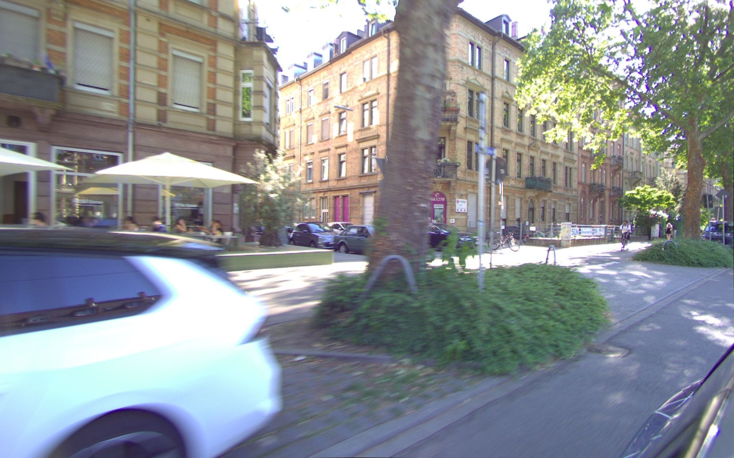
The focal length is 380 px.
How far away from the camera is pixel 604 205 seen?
45419 mm

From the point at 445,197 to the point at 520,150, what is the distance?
970cm

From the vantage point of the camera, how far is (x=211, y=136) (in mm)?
14750

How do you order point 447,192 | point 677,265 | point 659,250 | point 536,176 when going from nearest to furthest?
point 677,265 → point 659,250 → point 447,192 → point 536,176

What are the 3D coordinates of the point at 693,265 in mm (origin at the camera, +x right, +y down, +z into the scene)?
(12405, 1480, 14205)

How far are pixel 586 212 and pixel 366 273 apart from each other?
43754 millimetres

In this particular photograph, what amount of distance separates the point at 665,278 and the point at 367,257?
1002cm

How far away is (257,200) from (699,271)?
1465cm

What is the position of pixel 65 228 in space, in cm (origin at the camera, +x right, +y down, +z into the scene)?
(-155, 2, 198)

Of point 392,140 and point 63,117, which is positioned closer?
point 392,140

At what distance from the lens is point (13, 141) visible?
11.4 m

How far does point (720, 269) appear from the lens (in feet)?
43.7

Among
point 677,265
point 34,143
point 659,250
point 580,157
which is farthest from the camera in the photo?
point 580,157

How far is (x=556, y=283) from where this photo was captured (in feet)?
21.6

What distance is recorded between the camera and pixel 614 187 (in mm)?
47242

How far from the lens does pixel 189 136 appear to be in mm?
14350

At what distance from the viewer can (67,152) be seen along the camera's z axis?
41.7 feet

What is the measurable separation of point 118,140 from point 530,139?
29.9m

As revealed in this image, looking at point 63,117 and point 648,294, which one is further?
point 63,117

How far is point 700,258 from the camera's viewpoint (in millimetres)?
14669

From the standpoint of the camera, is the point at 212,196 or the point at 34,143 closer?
the point at 34,143

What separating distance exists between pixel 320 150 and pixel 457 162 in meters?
14.7

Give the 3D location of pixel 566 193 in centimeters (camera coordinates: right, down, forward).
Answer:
(1978, -289, 3675)
